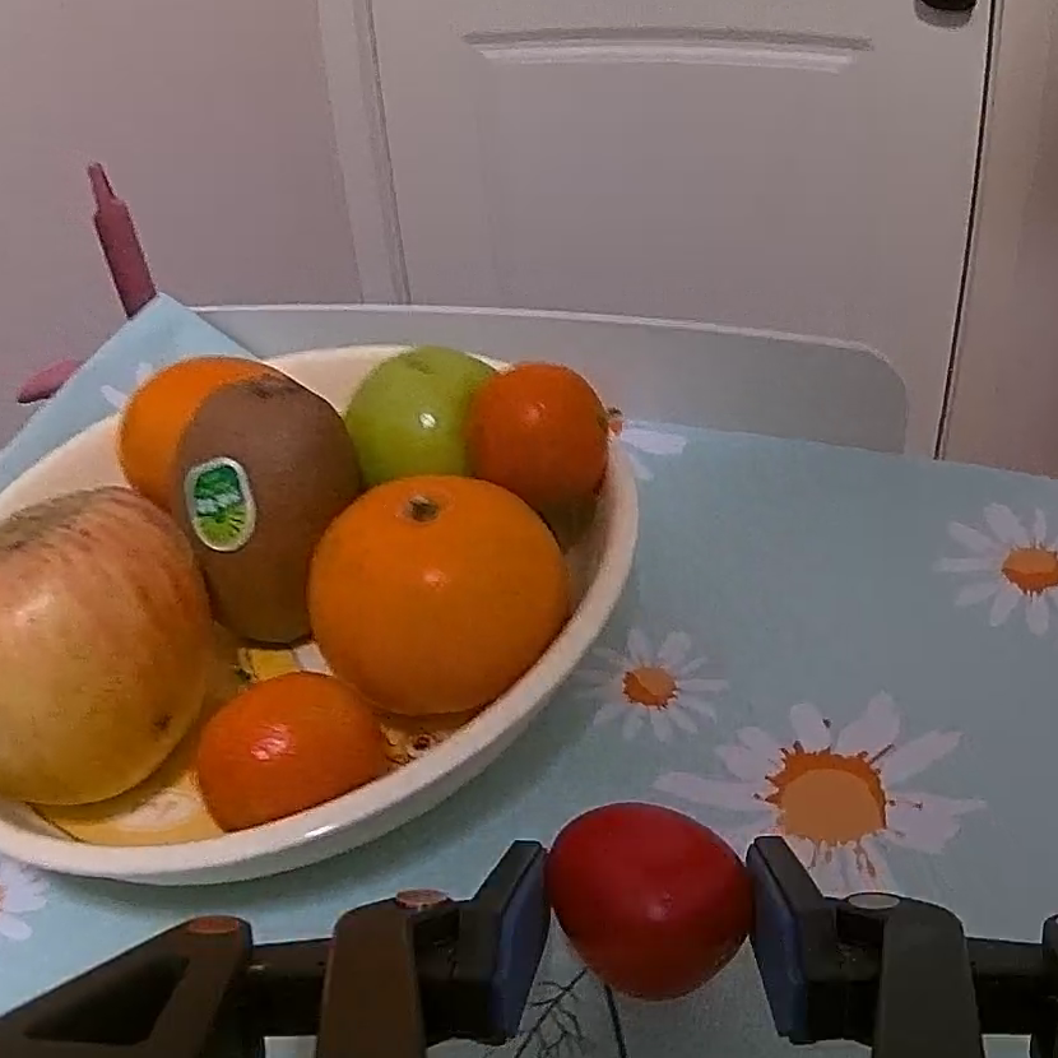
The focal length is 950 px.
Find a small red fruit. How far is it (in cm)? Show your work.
Location: (652, 895)
Edges: (599, 807), (704, 982)
Apparent size = √((704 − 599)² + (982 − 807)²) = 204 px
True size ≈ 3.0 cm
Distance from the camera = focal length × true size / apparent size = 950 × 3.0 / 204 = 14.0 cm
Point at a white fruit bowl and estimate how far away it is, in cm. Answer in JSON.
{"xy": [602, 556], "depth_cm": 21.0}
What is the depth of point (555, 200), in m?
1.121
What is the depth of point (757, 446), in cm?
29.7
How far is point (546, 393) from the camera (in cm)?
21.7
